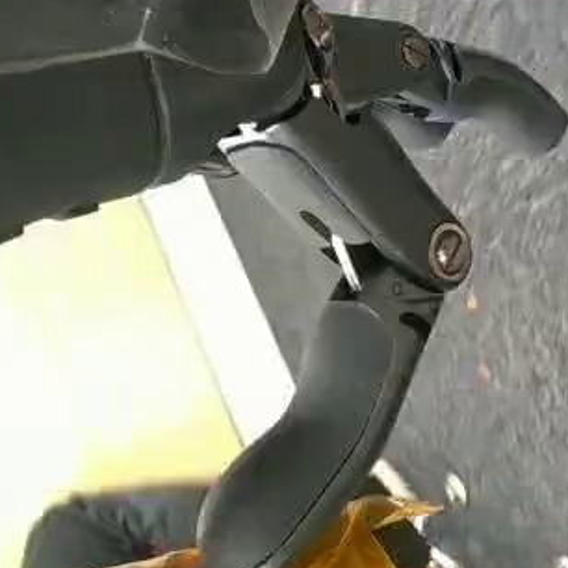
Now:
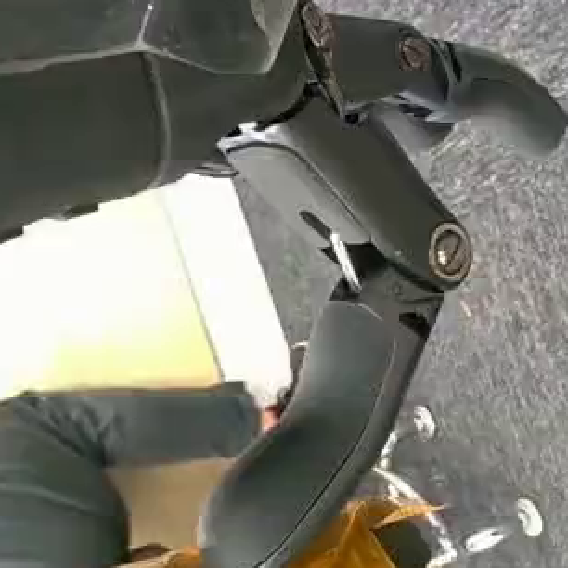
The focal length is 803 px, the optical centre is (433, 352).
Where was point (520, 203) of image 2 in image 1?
[525, 261]
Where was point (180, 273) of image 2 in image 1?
[205, 368]
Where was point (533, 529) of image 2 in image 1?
out of view
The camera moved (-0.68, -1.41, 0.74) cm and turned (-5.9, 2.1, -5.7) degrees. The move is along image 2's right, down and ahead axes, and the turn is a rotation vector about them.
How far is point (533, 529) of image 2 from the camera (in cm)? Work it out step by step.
In image 1: out of view, so can't triangulate
Estimated depth ≈ 72.0 cm
